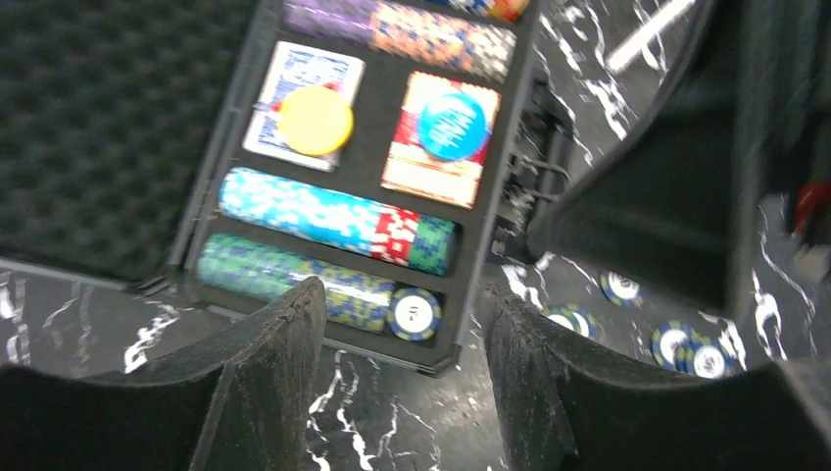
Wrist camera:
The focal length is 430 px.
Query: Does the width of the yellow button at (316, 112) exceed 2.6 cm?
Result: Yes
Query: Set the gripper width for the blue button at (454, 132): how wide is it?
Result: Roughly 4.8 cm
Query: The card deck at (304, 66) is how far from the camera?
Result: Roughly 32.1 cm
